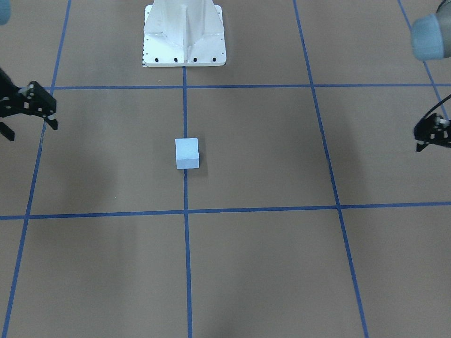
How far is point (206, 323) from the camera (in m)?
0.726
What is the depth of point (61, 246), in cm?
78.2
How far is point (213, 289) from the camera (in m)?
0.756
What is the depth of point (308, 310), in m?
0.752
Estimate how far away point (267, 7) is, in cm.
115.7
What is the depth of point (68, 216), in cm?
81.4
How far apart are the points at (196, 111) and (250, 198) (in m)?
0.310
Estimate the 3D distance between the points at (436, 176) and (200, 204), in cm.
67.0
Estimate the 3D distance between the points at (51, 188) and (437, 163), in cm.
106.4
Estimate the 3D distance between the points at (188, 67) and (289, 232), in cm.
59.1
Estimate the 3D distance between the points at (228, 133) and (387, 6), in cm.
81.9
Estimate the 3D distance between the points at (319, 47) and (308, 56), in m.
0.058
